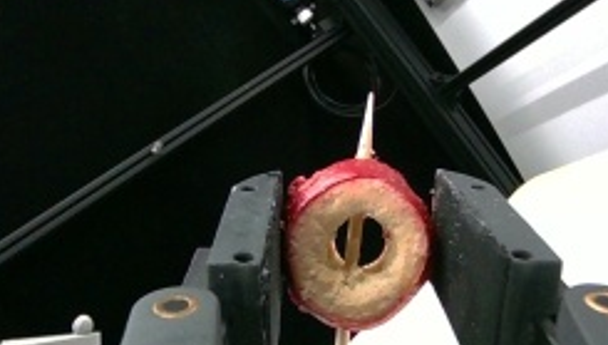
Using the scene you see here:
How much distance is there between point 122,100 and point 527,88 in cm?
124.1

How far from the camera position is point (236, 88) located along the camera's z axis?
145.9 cm

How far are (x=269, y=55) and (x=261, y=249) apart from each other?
1.49m

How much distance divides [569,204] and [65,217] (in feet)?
3.40

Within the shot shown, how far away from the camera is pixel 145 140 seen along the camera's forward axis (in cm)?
132.0

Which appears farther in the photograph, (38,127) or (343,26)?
(343,26)

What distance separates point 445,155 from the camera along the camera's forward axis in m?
1.60

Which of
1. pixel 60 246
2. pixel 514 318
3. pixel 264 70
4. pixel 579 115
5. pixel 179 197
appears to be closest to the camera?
pixel 514 318

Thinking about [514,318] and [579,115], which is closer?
[514,318]

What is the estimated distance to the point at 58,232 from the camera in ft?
3.86

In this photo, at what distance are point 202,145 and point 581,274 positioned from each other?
113.5cm

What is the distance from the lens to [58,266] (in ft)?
3.85

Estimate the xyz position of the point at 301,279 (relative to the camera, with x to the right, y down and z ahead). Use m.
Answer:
(0.000, 0.019, 0.096)

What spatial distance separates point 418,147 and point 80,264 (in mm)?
976

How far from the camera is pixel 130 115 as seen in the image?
131.6cm

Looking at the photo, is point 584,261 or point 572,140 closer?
point 584,261

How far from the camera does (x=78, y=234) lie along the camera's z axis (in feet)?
3.94

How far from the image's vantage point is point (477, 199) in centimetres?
9.0

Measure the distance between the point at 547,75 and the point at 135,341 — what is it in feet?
5.95

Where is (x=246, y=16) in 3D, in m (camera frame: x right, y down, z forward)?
(-0.159, -0.437, 1.519)

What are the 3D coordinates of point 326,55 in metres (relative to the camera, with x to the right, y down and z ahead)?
(0.067, -0.346, 1.609)

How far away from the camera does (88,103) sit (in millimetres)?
1282

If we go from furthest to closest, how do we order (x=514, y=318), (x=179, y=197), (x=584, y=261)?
1. (x=179, y=197)
2. (x=584, y=261)
3. (x=514, y=318)
